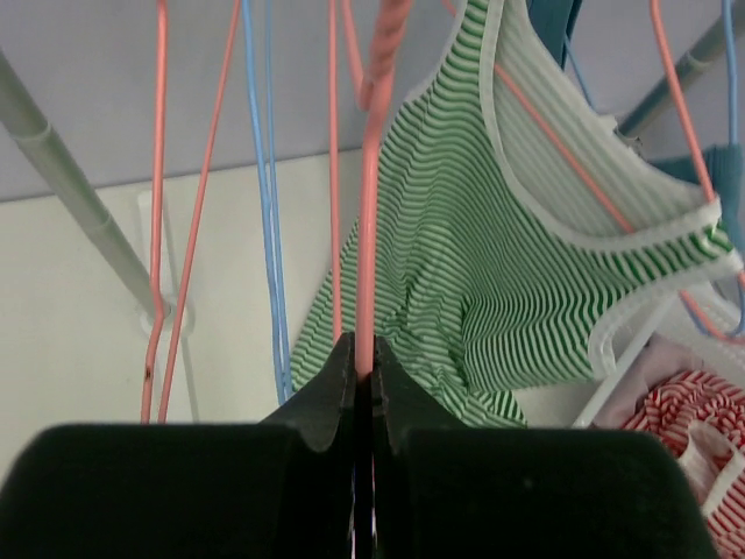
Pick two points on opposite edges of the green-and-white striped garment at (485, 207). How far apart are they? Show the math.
Physical span ≈ 29.4 cm
Opposite edges: (397, 115), (609, 336)
Span in pixels = √((609 − 397)² + (336 − 115)²) = 306 px
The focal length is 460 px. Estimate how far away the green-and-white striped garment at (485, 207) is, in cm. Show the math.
Depth = focal length × physical span / span in pixels = 460 × 29.4 / 306 = 44.2 cm
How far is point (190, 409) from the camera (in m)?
0.518
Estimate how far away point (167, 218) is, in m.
0.621
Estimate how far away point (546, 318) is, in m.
0.423
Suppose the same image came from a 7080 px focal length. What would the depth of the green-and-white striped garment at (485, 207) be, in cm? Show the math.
Depth = focal length × physical span / span in pixels = 7080 × 29.4 / 306 = 680.2 cm
